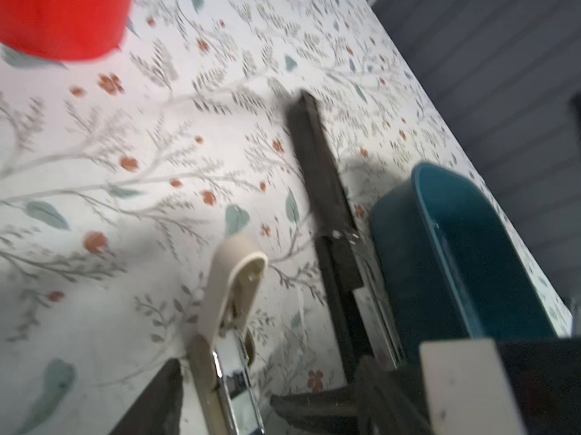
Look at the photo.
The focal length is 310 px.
Relative to the end effector, the cream stapler at (232, 353) falls on the left.
Along the tool axis, the cream stapler at (232, 353) sits beyond the tool tip by 2 inches.
